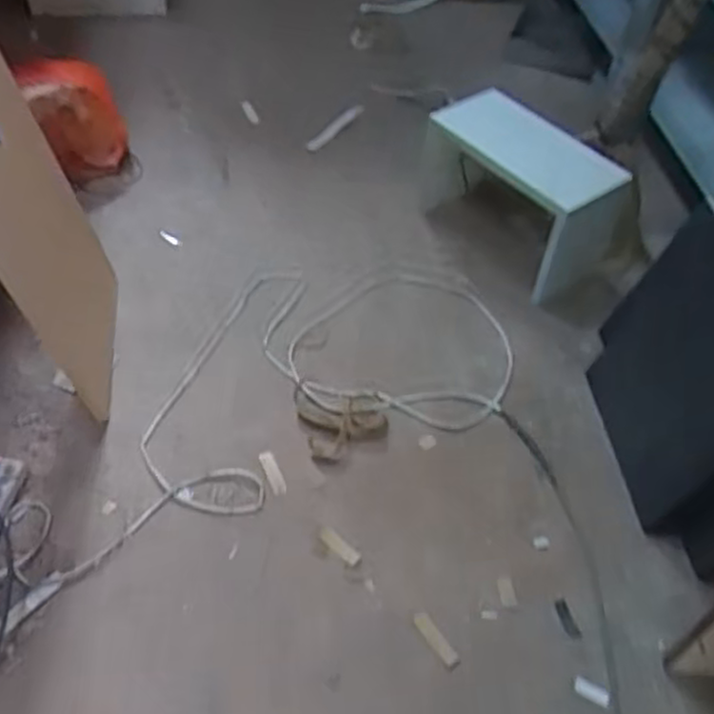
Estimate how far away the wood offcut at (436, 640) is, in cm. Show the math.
Edge pixels: (416, 613), (455, 666)
Real span: about 9.4 cm
Span in the image = sqrt((455 - 416)^2 + (666 - 613)^2) = 66 px
Focal length: about 760 px
Distance from the camera = focal length * real span / span in the image = 760 * 9.4 / 66 = 108.2 cm
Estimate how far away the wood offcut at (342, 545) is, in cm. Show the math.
Edge pixels: (320, 530), (358, 563)
Real span: about 7.7 cm
Span in the image = sqrt((358 - 320)^2 + (563 - 530)^2) = 50 px
Distance from the camera = focal length * real span / span in the image = 760 * 7.7 / 50 = 117.0 cm
